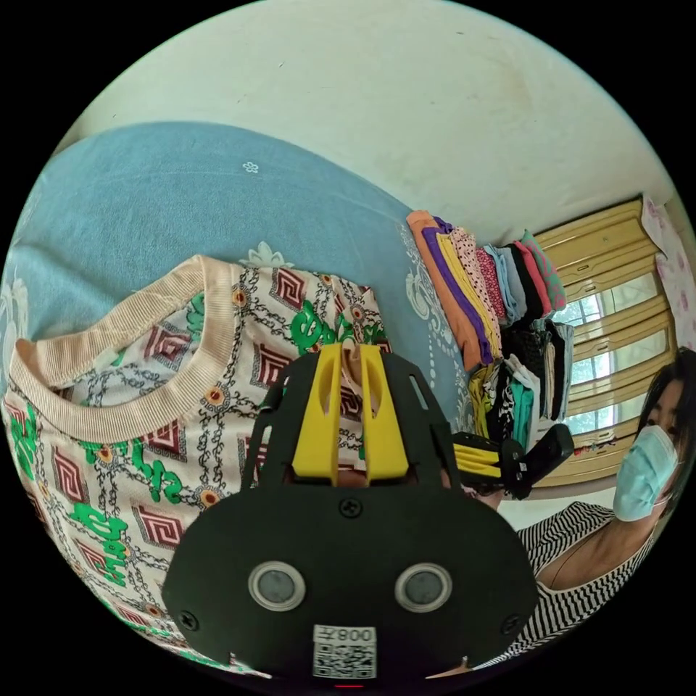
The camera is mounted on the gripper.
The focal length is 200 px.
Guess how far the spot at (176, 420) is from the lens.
109 millimetres.
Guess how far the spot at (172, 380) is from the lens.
112 millimetres.
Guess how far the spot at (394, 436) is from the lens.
72 millimetres.
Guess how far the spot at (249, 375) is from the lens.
155 millimetres.
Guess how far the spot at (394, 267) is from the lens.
381 millimetres.
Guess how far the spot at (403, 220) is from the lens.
518 millimetres.
